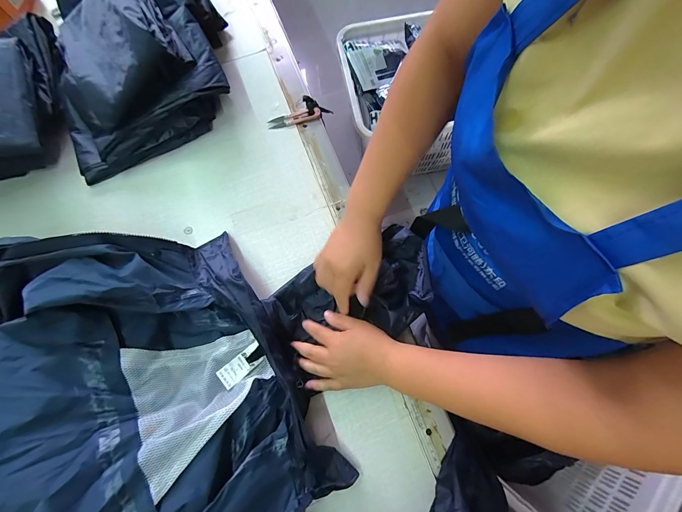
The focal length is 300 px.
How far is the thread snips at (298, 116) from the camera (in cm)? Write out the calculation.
Edges: (268, 129), (322, 106)
Physical span ≈ 11.3 cm
Apparent span = √((322 − 268)² + (129 − 106)²) = 59 px
Depth = focal length × physical span ÷ apparent span = 300 × 11.3 ÷ 59 = 57.5 cm
